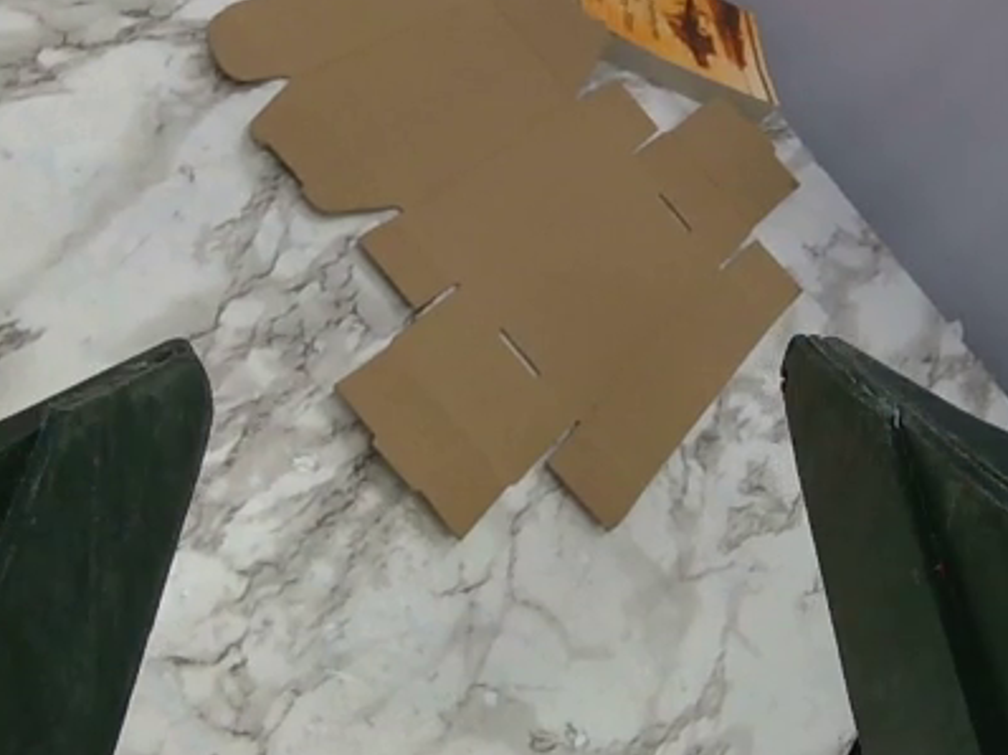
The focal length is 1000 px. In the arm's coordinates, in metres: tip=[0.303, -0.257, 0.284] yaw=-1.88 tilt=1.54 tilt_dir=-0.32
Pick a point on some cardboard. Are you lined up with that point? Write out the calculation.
Cardboard: at (560, 241)
Where the gripper would land if lowered vertically: (94, 715)
Error right in the picture ≈ 0.184 m
Error up in the picture ≈ 0.269 m
Picture right, in the arm's axes = (cos(yaw), sin(yaw)) = (cos(-1.88), sin(-1.88)) = (-0.304, -0.953)
Picture up, in the arm's axes = (-sin(yaw), cos(yaw)) = (0.953, -0.304)
Move = error right × picture right + error up × picture up = 0.184 × (-0.304, -0.953) + 0.269 × (0.953, -0.304) = (0.200, -0.257) m
New position = tip + move = (0.303, -0.257) + (0.200, -0.257) = (0.503, -0.514) m
Length of the move = √(0.200² + (-0.257)²) = 0.326 m
Lined up (within 0.02 m)? 0.326 ≥ 0.02, so no
